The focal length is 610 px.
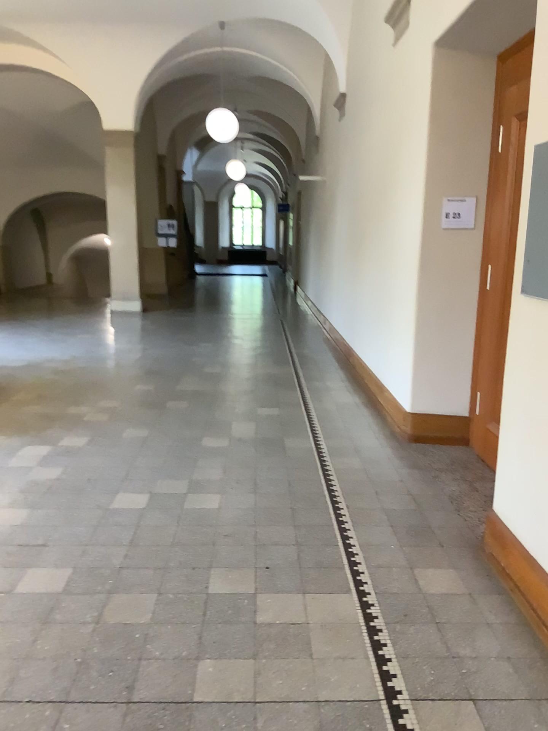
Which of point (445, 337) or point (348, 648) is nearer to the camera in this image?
point (348, 648)

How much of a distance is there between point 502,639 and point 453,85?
3.36m

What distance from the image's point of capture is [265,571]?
8.75 ft

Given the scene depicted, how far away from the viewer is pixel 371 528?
3.07 meters

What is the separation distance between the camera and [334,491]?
3498 mm

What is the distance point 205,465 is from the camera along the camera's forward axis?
12.6ft

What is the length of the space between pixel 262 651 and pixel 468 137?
11.3 ft

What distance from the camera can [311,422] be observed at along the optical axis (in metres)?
4.65

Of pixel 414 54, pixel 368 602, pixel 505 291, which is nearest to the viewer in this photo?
pixel 368 602

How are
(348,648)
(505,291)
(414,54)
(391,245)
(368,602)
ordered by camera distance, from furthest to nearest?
(391,245) → (414,54) → (505,291) → (368,602) → (348,648)

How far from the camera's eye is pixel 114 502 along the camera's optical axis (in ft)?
10.8

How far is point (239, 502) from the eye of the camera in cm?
334

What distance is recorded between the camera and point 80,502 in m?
3.29

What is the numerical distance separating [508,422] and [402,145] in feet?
8.61

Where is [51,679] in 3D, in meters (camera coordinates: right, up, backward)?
(-0.73, -1.06, -2.00)

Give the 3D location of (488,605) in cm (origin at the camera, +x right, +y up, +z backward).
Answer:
(86, -100, -244)

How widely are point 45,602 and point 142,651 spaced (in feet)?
1.71

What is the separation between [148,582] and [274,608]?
553 millimetres

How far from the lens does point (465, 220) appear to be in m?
4.15

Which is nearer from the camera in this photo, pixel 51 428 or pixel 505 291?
pixel 505 291

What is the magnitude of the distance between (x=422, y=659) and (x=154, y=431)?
2752 millimetres

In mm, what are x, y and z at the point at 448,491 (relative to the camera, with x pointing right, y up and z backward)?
(1017, -775, -3518)

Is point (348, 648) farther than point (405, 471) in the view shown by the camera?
No
